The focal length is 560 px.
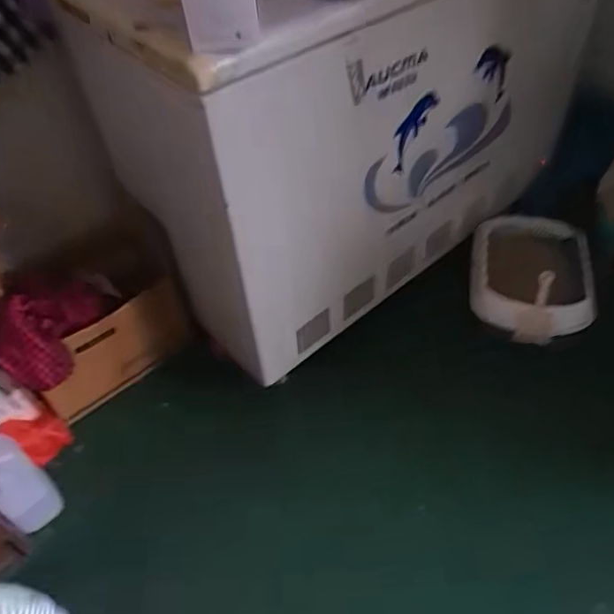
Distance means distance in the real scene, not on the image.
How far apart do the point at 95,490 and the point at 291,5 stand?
1.129 meters

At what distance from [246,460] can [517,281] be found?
84.1cm

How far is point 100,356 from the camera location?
1343 millimetres

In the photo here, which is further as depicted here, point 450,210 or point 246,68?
point 450,210

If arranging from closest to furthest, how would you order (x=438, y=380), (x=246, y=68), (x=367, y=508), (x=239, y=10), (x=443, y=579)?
(x=239, y=10), (x=246, y=68), (x=443, y=579), (x=367, y=508), (x=438, y=380)

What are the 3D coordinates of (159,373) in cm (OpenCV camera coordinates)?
(-38.8, 17.5, 153.9)

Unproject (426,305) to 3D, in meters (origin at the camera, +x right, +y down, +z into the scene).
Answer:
(0.330, -0.005, 1.528)

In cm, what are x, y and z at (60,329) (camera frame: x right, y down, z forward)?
(-55.7, 4.9, 133.0)

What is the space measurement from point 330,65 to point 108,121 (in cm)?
55.3

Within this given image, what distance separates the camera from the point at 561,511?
1265 millimetres

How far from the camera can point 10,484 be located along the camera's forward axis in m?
1.175

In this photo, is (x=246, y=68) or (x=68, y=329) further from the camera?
(x=68, y=329)

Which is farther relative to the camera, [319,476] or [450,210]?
[450,210]

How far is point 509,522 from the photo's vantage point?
124.5 centimetres

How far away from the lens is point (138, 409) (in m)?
1.542

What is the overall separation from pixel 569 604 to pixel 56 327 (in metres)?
1.245

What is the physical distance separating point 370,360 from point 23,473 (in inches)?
32.25

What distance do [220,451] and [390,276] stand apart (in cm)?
64.7

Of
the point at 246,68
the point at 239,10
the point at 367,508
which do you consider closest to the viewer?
the point at 239,10

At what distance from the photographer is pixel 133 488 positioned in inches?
54.54

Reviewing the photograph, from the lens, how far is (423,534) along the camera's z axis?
126.1cm

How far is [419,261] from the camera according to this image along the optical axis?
1593 mm

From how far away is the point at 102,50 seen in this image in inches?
43.65
